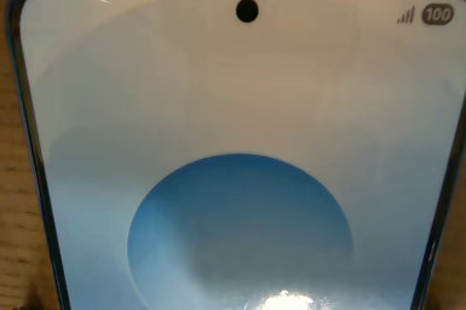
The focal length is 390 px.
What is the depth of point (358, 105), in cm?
6.6
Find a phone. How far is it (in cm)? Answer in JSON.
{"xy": [249, 108], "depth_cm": 6.5}
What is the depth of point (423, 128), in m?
0.067
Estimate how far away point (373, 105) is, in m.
0.066
